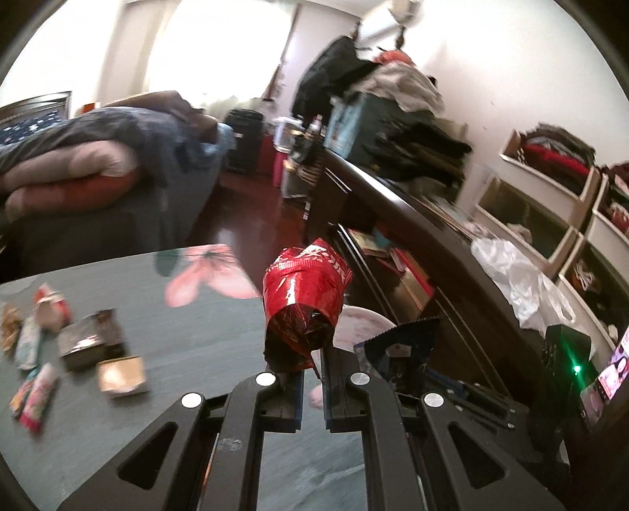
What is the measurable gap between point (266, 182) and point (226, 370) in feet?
8.279

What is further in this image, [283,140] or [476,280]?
[283,140]

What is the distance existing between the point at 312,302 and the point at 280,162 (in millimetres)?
2441

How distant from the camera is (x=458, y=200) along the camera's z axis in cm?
66.3

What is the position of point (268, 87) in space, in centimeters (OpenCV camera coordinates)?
(-49.4, -214.2, 219.7)

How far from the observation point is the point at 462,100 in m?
0.800

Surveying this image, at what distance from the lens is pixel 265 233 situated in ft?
5.205

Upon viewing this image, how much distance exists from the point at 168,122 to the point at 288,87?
8.484 ft

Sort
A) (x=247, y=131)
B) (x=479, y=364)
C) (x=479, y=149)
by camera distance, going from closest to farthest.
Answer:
1. (x=479, y=364)
2. (x=479, y=149)
3. (x=247, y=131)

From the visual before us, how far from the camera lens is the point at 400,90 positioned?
73.0 cm

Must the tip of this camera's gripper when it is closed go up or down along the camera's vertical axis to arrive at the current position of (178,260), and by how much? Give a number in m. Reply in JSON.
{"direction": "up", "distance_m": 0.051}

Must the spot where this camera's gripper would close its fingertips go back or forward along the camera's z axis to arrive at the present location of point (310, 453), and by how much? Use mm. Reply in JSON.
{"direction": "forward", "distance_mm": 50}

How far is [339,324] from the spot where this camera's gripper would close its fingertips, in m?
0.401

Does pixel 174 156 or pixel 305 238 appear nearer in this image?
pixel 174 156

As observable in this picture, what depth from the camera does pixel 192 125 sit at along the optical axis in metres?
0.678

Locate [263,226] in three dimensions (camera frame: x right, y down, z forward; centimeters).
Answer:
(-33.0, -30.7, 166.0)

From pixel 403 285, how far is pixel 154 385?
751 mm

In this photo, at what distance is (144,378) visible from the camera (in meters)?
0.188

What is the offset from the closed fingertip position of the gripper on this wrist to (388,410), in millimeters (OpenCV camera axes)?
(24, 7, -70)

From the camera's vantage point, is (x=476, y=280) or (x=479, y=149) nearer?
(x=476, y=280)

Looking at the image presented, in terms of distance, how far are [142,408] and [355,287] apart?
75.3 centimetres

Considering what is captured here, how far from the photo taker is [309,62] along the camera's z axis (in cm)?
209.3

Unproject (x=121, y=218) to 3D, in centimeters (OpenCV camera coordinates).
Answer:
(-43.5, -11.8, 41.7)

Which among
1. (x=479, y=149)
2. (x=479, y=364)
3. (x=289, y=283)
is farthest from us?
(x=479, y=149)

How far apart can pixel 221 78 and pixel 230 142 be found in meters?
1.285

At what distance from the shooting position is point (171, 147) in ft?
1.460

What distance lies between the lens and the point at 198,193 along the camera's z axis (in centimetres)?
107.1
